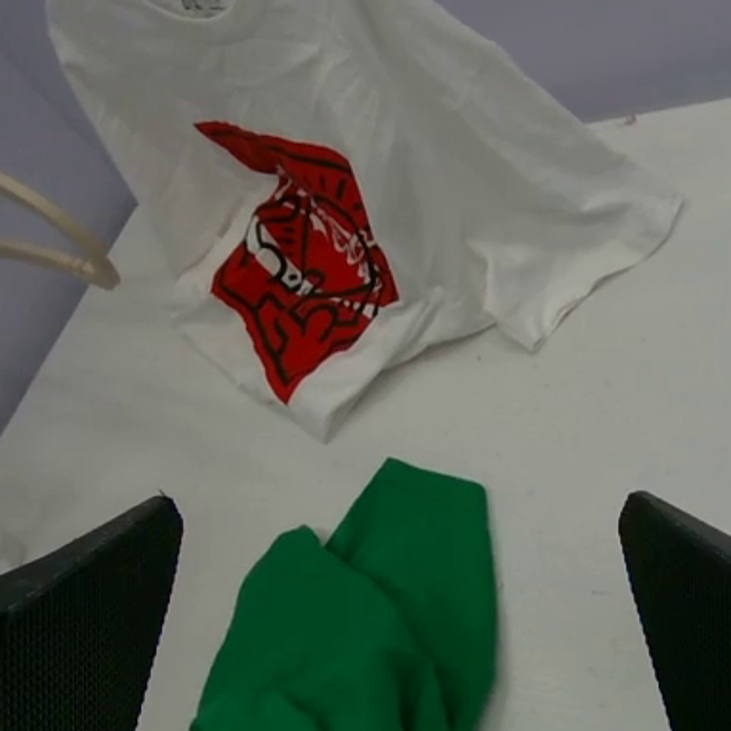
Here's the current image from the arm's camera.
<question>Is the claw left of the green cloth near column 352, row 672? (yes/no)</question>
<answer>No</answer>
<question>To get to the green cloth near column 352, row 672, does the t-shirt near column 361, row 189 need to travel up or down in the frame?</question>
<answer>down</answer>
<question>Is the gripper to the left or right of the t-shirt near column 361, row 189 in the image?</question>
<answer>right</answer>
